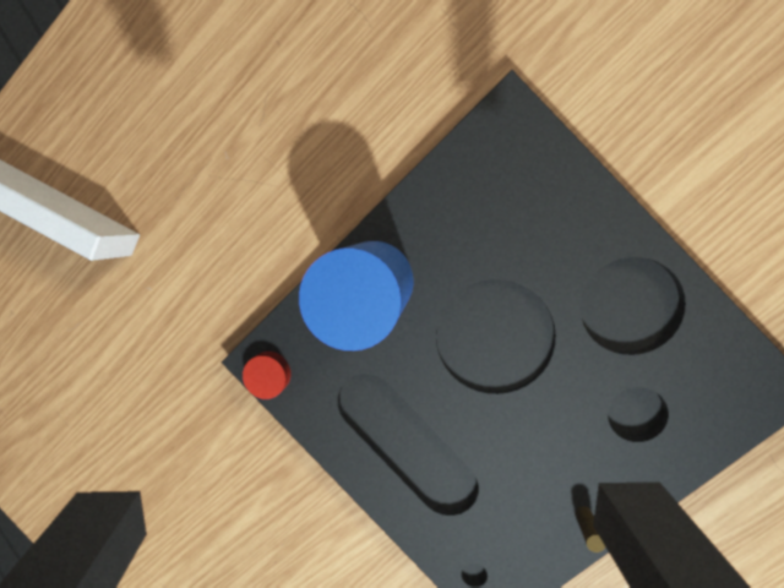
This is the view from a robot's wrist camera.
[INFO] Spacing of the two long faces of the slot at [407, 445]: 3 cm
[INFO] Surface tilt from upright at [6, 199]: 90°
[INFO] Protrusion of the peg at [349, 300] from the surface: 6 cm
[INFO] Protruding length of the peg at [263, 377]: 1 cm
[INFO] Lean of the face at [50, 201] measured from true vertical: 0°
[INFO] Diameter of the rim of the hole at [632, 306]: 4 cm
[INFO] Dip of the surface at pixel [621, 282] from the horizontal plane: 0°
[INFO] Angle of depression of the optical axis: 79°
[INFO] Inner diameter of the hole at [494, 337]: 5 cm
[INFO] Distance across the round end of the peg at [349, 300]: 4 cm
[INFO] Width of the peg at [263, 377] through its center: 2 cm
